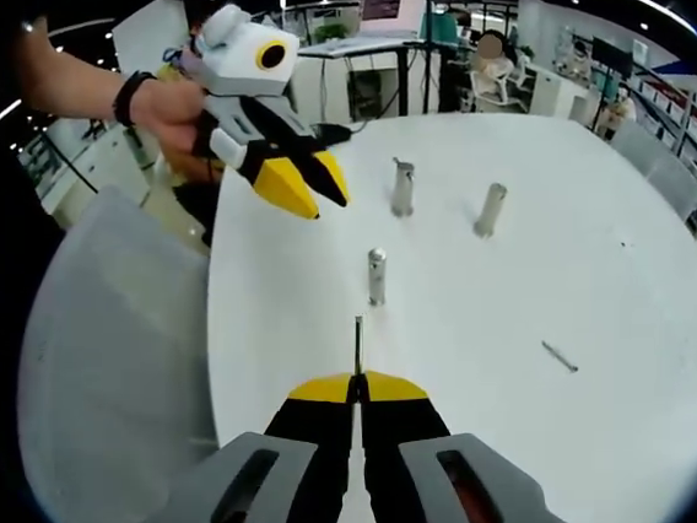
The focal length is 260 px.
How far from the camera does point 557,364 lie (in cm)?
17.0

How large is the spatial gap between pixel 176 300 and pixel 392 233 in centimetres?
25.3

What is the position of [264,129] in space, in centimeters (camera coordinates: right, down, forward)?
(-7.2, -11.3, 19.4)

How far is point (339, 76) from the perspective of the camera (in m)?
1.564

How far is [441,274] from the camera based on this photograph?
249 millimetres

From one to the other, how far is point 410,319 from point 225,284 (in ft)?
0.649

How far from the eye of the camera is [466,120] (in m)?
0.503

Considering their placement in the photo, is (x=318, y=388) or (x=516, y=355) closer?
(x=318, y=388)

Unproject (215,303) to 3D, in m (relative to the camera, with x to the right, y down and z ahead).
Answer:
(-0.142, 0.045, 0.249)

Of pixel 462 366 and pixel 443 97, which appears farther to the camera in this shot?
pixel 443 97

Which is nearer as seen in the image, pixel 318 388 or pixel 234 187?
pixel 318 388

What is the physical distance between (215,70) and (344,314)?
0.765 ft

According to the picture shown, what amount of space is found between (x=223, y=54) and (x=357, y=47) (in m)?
0.457

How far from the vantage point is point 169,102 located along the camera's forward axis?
0.161m

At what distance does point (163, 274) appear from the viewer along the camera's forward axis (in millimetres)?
232

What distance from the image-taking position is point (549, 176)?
1.159 ft

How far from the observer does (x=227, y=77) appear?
0.144 metres
